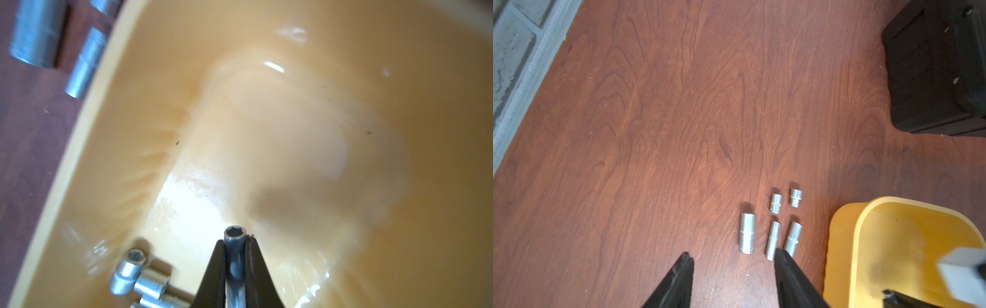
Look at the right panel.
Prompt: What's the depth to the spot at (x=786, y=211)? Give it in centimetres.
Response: 25.0 centimetres

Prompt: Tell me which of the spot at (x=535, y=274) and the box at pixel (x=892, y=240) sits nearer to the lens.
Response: The spot at (x=535, y=274)

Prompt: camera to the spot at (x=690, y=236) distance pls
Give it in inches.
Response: 9.2 inches

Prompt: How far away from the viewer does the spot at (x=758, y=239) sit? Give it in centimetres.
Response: 24.0 centimetres

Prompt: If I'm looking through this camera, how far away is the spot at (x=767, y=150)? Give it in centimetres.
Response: 26.2 centimetres

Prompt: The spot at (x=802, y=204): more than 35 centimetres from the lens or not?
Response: No

